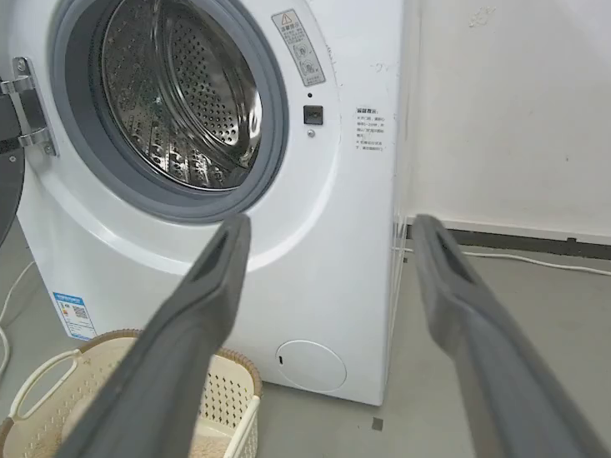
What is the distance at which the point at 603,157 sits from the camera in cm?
85.7

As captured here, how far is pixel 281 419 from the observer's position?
2.229 ft

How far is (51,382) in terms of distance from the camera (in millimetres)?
778

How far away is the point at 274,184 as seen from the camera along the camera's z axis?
52.2 cm

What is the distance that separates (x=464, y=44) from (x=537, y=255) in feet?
1.774

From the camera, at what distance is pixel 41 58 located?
53.6 cm

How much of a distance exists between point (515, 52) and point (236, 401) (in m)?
0.839

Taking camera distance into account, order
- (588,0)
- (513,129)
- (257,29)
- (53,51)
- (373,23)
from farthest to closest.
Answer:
(513,129), (588,0), (53,51), (257,29), (373,23)

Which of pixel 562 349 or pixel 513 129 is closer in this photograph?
pixel 562 349

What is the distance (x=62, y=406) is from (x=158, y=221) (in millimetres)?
289

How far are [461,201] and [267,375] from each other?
2.064 feet

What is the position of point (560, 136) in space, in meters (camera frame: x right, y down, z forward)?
(0.558, -0.204, 0.862)

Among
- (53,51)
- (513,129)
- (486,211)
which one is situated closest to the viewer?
(53,51)

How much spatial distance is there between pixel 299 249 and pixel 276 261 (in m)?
0.042

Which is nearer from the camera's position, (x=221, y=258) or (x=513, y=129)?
(x=221, y=258)

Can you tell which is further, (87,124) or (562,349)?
(562,349)

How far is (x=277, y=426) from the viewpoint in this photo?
667 millimetres

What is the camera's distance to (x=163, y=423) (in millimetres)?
66

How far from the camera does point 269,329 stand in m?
0.630

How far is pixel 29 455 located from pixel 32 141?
41.5 centimetres

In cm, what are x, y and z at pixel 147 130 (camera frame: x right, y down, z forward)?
(-26.8, -16.8, 69.4)

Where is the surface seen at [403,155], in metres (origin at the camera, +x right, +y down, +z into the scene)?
(0.118, -0.090, 0.490)

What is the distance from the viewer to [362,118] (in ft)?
1.390
